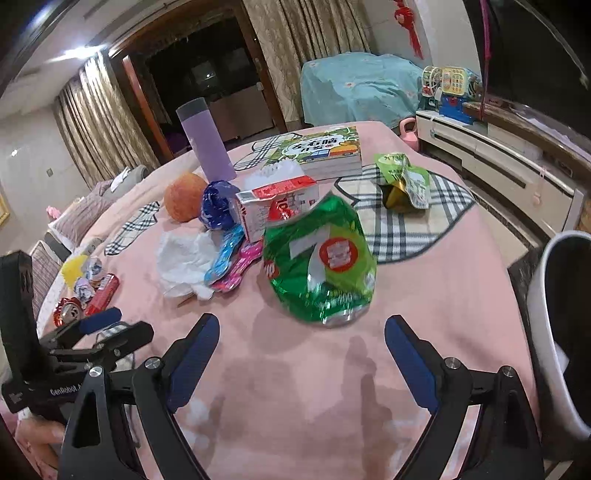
Order the spot at pixel 420,305 and the spot at pixel 463,103 by distance to the camera: which is closest?
The spot at pixel 420,305
What distance separates the spot at pixel 463,103 from the spot at pixel 410,212?
114.8 centimetres
Would the spot at pixel 385,268 be more than 7 centimetres from the camera in this shot? Write 1 for yes and 0 for no.
1
Give me the depth of the spot at pixel 144,139.
181.8 centimetres
